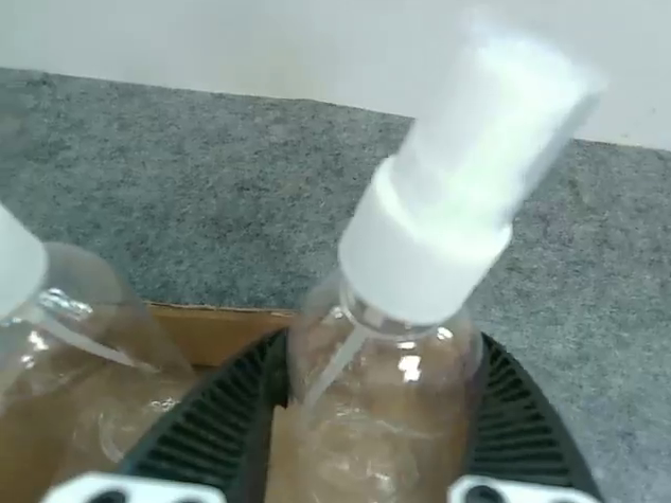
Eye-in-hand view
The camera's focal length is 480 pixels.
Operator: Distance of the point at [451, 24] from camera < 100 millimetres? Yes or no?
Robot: No.
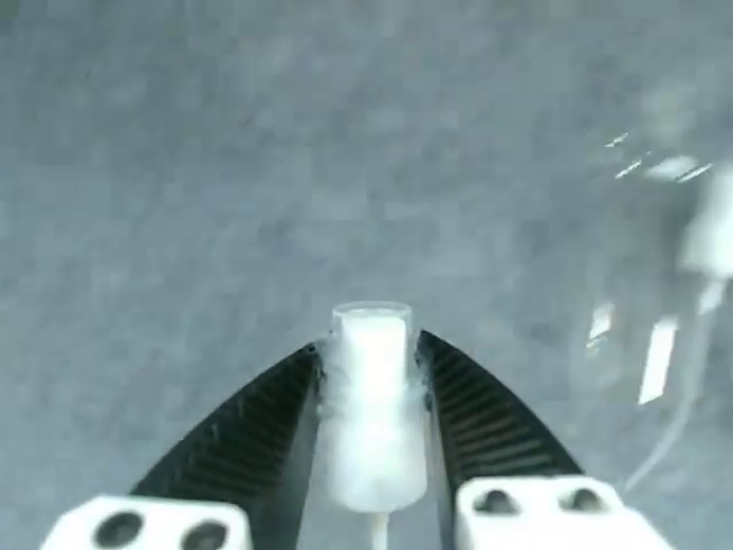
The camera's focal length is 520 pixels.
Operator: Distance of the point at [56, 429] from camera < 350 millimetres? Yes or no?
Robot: Yes.
